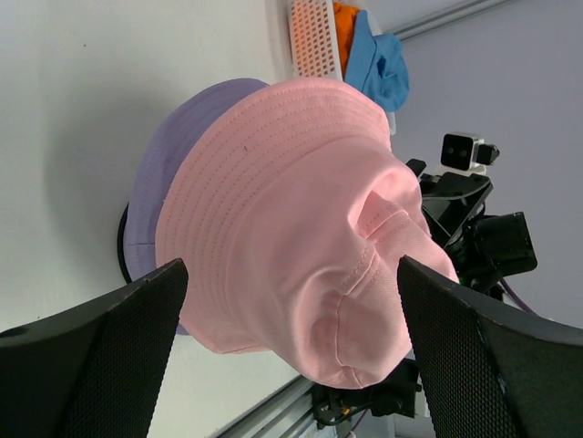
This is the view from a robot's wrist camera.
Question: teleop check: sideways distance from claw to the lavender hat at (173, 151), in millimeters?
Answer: Roughly 75 millimeters left for the lavender hat at (173, 151).

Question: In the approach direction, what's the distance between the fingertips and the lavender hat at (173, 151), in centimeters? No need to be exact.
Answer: The lavender hat at (173, 151) is 10 centimeters ahead.

